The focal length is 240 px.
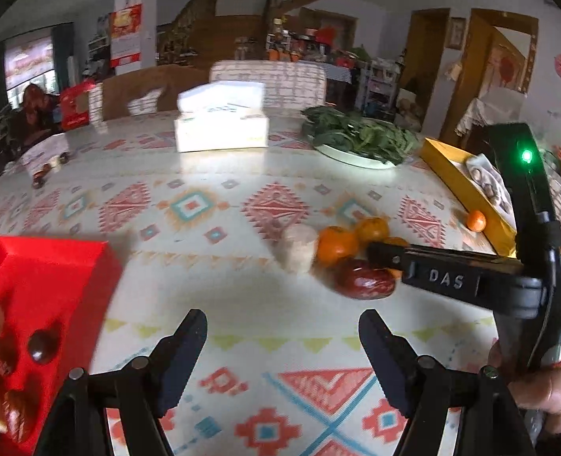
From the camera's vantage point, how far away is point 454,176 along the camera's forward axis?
336 mm

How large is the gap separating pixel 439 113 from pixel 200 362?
3.16 metres

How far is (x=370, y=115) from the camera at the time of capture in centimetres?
329.8

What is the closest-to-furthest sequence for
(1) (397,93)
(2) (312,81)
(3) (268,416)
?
(3) (268,416), (2) (312,81), (1) (397,93)

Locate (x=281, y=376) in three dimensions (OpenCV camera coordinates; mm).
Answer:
(1, 93, 132)

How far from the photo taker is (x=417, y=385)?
5.8 centimetres

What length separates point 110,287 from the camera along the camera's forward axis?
15.6 centimetres

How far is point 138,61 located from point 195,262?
2.58 metres

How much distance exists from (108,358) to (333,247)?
193 mm

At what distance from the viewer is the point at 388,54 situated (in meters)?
3.13

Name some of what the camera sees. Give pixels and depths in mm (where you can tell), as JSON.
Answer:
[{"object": "patterned counter", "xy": [213, 201], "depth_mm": 259}, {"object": "shallow red plastic tray", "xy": [43, 265]}]

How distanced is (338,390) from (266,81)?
0.87 metres

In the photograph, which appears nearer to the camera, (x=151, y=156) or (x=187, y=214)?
(x=187, y=214)

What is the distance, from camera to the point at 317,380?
132mm

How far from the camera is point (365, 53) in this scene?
340.2cm

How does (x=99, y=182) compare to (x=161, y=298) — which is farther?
(x=99, y=182)

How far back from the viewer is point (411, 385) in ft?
0.19

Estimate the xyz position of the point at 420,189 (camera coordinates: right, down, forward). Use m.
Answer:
(0.216, -0.063, 0.331)
